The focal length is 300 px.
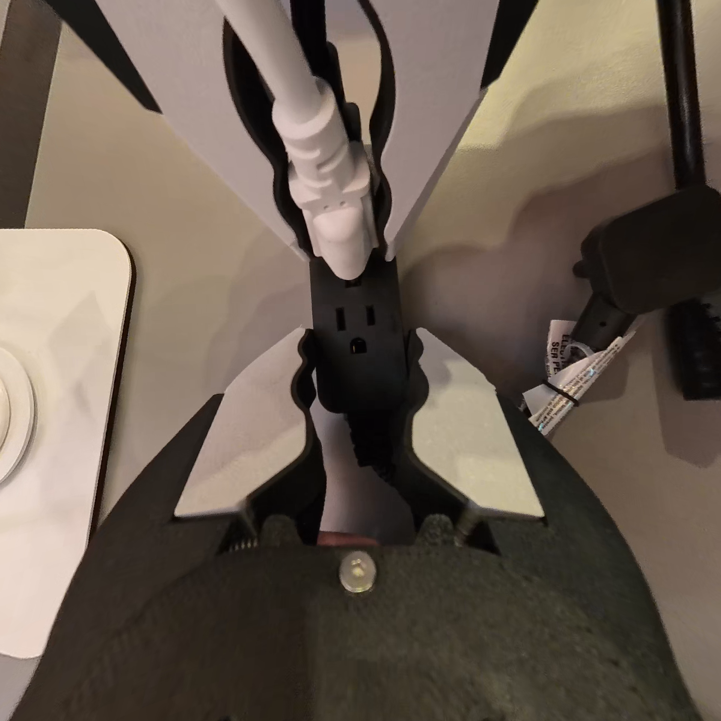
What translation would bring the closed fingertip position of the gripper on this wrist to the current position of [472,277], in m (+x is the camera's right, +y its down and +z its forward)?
(0.054, -0.029, 0.003)

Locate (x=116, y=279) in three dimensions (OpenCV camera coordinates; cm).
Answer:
(-13.6, -4.5, 16.9)

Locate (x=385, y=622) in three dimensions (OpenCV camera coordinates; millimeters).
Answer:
(4, 38, 43)

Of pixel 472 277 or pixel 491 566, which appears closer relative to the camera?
pixel 491 566

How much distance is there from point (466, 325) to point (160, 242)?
17.4cm

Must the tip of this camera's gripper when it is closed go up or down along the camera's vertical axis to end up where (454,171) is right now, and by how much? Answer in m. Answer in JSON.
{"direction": "up", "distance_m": 0.085}

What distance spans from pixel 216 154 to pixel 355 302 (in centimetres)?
6.6

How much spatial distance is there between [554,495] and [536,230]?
128 millimetres

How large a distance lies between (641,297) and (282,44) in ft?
0.398

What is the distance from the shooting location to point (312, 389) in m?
0.109

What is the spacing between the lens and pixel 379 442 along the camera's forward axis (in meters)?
0.137

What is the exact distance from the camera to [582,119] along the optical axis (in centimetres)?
14.6

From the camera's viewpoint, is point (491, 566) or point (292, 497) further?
point (292, 497)

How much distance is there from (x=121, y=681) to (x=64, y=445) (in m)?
0.178

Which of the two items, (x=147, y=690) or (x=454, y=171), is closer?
(x=147, y=690)

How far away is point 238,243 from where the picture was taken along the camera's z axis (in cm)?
16.5

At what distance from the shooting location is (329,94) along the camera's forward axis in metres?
0.063

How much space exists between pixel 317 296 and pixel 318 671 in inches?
4.36

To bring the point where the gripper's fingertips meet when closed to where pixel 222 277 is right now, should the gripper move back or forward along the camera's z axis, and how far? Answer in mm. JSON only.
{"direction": "forward", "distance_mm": 22}

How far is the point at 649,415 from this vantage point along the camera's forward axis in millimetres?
129

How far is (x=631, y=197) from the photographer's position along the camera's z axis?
0.139 metres

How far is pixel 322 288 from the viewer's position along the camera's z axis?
0.414ft

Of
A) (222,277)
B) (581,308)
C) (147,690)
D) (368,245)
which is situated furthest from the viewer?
(222,277)

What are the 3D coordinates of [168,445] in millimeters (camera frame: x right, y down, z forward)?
(-48, 21, 75)

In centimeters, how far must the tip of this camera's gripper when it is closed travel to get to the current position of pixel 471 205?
8.5

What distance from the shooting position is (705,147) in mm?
137

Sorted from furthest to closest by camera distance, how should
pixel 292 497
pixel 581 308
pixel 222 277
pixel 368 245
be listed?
pixel 222 277 → pixel 581 308 → pixel 368 245 → pixel 292 497
